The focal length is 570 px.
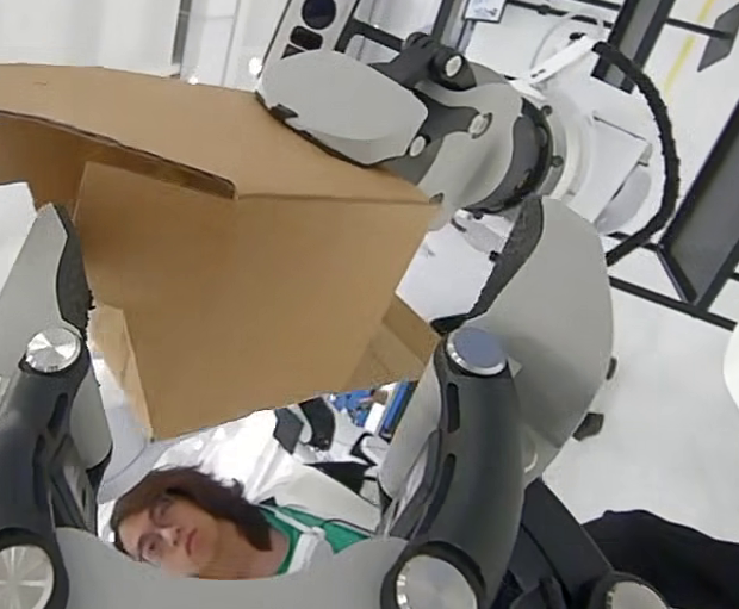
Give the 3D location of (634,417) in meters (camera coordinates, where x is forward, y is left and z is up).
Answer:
(2.323, -0.903, -0.410)

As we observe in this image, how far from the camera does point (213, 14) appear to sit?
459.9 centimetres

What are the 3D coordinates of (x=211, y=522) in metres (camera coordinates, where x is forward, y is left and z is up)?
(0.999, 0.283, -0.381)

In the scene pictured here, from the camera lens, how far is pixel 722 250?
1366 millimetres

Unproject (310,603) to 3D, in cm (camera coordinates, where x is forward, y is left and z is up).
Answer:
(6.4, 0.7, -3.2)

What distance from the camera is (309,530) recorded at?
110.9cm

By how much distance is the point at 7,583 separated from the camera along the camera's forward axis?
55mm

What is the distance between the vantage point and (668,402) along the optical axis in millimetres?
2149

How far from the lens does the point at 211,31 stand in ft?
15.22

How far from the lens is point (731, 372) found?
61.3 centimetres

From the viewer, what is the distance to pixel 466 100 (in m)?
0.26

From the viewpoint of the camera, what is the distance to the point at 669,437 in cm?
206.4
